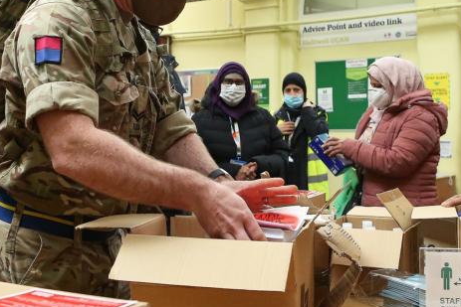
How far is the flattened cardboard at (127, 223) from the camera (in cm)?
104.2
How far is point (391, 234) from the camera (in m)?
1.519
